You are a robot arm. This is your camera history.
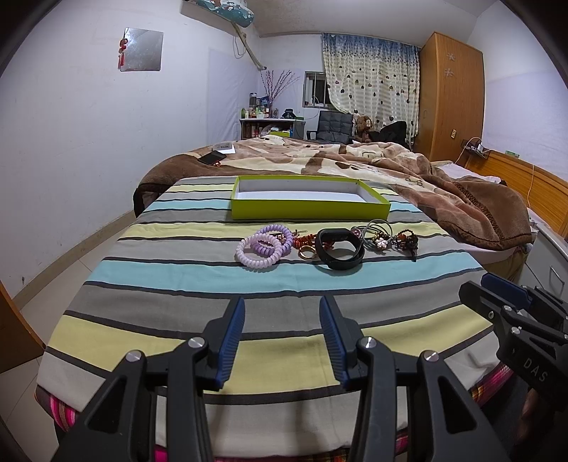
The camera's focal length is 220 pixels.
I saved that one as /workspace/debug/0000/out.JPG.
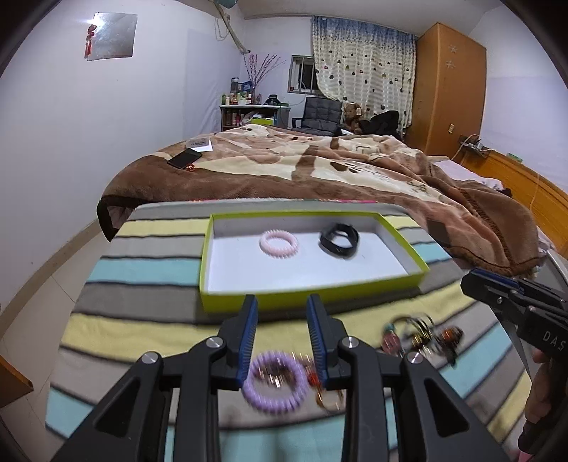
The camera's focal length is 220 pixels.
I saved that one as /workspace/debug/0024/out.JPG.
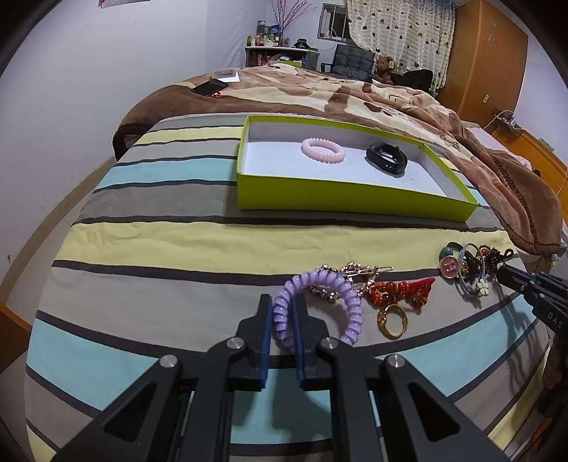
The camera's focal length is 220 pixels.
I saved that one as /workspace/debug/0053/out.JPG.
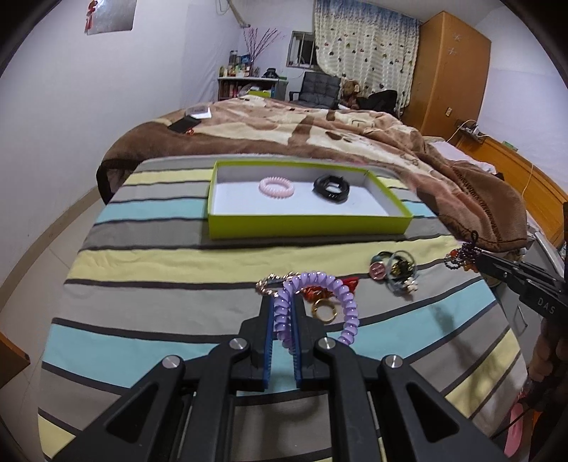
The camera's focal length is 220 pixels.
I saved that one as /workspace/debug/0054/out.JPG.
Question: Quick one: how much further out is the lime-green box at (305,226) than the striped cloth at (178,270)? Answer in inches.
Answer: 1.9 inches.

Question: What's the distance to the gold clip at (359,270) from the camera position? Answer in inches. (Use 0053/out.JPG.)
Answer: 5.7 inches.

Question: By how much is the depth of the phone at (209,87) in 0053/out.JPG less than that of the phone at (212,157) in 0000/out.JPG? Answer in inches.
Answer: 13.0 inches.

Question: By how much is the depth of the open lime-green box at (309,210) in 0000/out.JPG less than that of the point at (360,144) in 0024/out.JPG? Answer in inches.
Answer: 35.0 inches.

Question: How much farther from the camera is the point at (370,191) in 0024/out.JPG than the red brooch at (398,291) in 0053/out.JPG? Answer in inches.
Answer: 23.0 inches.

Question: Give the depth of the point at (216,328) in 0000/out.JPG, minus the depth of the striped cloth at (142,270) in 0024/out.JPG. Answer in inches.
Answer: -6.1 inches.

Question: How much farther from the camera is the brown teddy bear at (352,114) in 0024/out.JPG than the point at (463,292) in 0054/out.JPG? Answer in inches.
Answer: 71.8 inches.

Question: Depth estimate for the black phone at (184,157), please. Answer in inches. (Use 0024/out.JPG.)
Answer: 29.9 inches.

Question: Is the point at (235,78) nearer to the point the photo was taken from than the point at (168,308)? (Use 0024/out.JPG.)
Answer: No.

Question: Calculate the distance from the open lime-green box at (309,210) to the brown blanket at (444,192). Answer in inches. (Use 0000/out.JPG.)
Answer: 35.6 inches.

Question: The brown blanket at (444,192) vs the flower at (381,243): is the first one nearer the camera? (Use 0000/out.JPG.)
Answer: No.

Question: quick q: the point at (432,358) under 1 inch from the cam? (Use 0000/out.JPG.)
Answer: No.

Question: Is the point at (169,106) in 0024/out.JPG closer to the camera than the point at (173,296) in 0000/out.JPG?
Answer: No.

